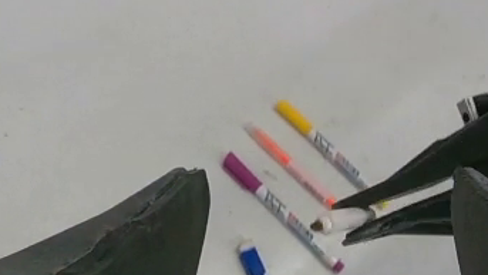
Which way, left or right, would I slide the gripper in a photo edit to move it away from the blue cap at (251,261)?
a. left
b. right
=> b. right
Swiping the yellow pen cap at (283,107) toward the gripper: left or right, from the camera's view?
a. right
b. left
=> a. right
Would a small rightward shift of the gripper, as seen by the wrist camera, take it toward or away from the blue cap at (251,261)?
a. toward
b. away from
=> b. away from
